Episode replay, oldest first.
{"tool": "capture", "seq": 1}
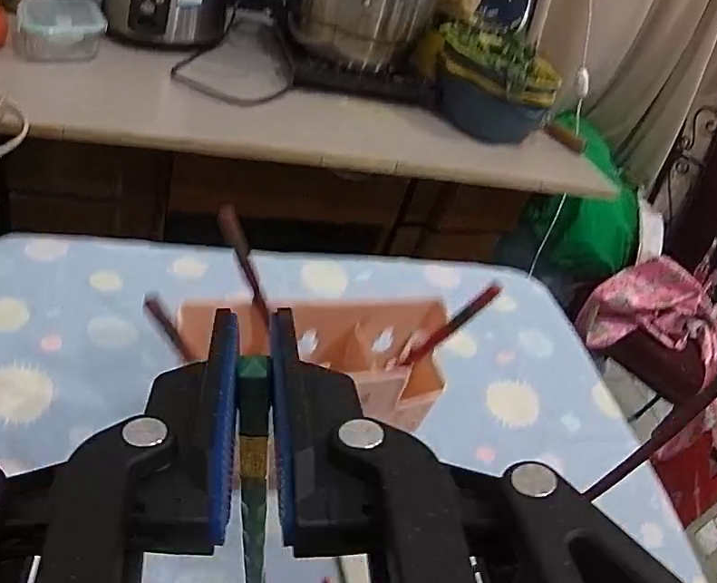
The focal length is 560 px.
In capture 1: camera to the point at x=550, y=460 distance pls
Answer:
About 49.9 cm.
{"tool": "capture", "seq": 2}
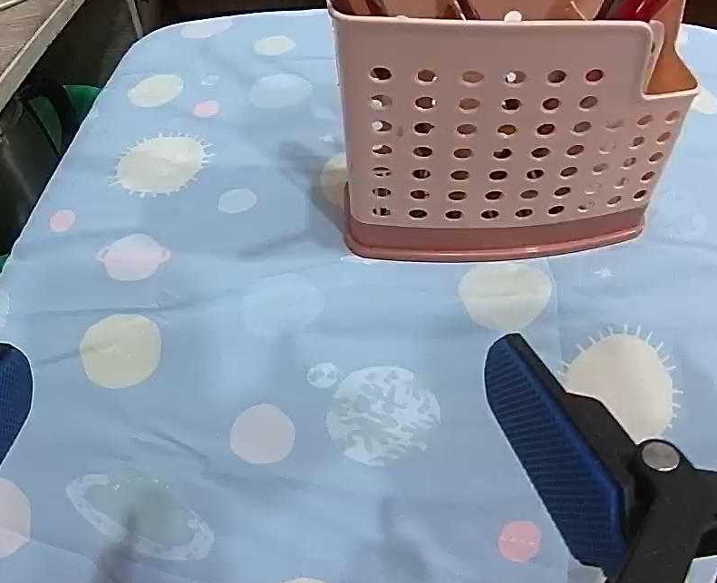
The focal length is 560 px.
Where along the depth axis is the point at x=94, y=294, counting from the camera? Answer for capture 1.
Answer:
About 49.7 cm.
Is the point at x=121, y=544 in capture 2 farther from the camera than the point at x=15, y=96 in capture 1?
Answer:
No.
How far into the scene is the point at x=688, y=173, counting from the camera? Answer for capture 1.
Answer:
About 138.8 cm.
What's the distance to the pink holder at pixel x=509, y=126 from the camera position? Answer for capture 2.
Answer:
About 23.7 cm.
